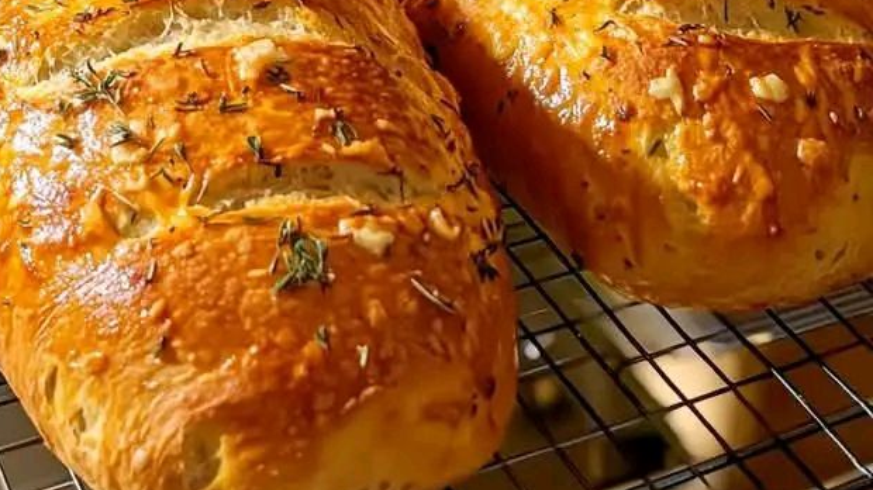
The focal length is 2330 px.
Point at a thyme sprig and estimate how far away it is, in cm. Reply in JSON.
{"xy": [300, 258], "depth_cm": 53.7}
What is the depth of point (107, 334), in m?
0.536
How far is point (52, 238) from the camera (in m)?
0.554
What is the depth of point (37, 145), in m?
0.573
